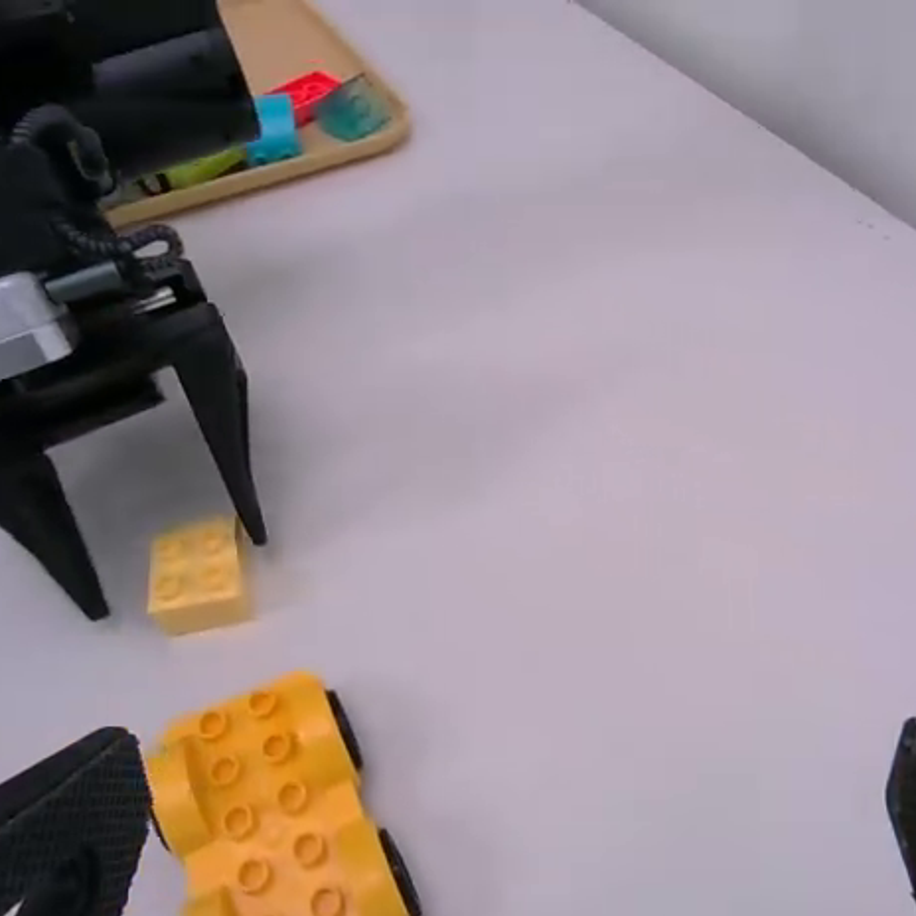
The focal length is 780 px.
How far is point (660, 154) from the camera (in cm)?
48.3
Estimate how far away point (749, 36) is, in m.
0.516
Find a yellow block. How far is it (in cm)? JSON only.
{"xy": [198, 577], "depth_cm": 27.4}
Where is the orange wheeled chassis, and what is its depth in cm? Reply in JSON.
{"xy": [287, 820], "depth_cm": 22.5}
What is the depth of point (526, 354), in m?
0.374
